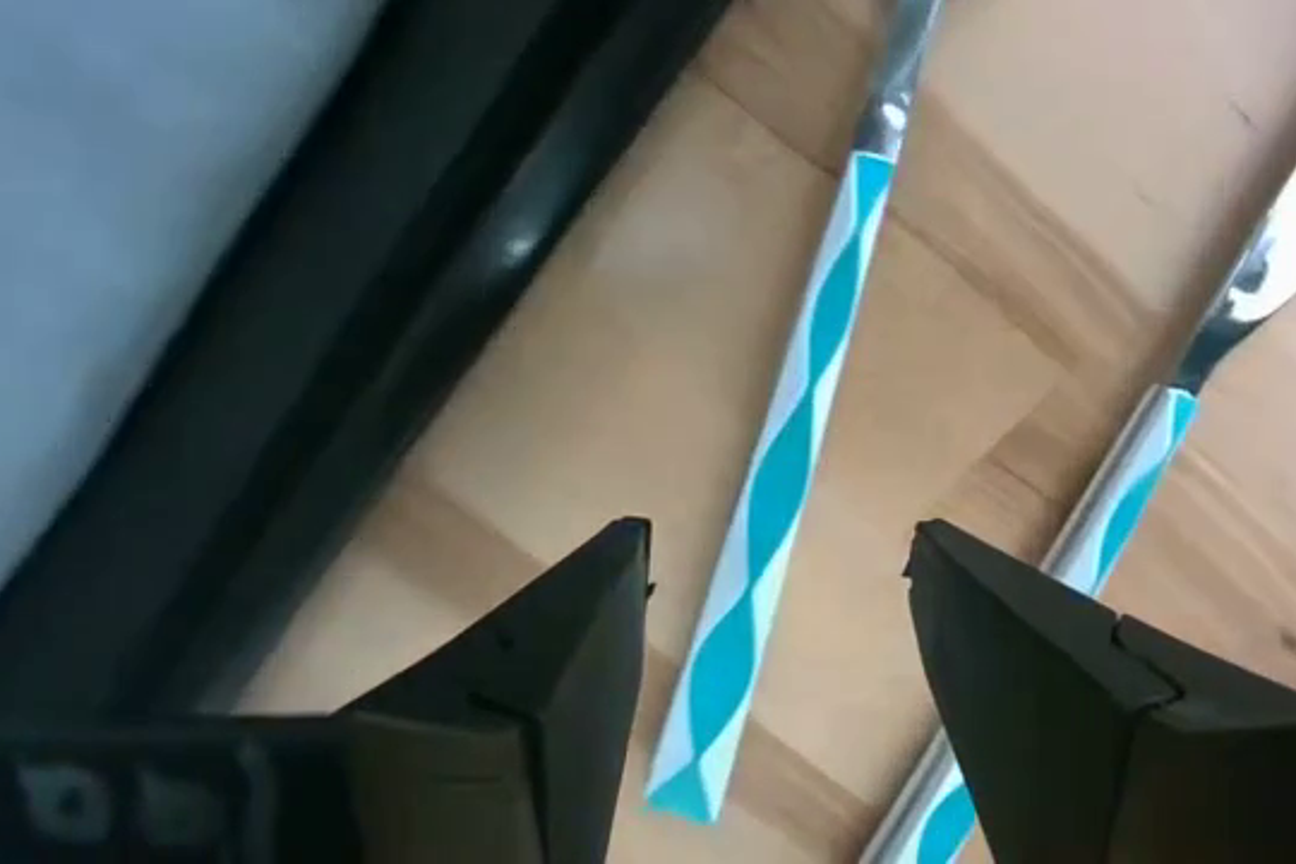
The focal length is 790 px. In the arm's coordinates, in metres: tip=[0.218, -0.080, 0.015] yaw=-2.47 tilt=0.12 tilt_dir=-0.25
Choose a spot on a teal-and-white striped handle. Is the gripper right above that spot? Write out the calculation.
Teal-and-white striped handle: at (786, 469)
Going straight down, the gripper lands at: (792, 501)
Error right in the image ~ -0.001 m
Error up in the image ~ 0.005 m
Image right, in the arm's axes = (cos(yaw), sin(yaw)) = (cos(-2.47), sin(-2.47)) = (-0.783, -0.622)
Image up, in the arm's axes = (-sin(yaw), cos(yaw)) = (0.622, -0.783)
Move = error right * image right + error up * image up = -0.001 * (-0.783, -0.622) + 0.005 * (0.622, -0.783) = (0.004, -0.003) m
New position = tip + move = (0.218, -0.080) + (0.004, -0.003) = (0.222, -0.083) m
Length of the move = sqrt(0.004**2 + (-0.003)**2) = 0.005 m
Lined up (within 0.02 m)? 0.005 < 0.02, so yes
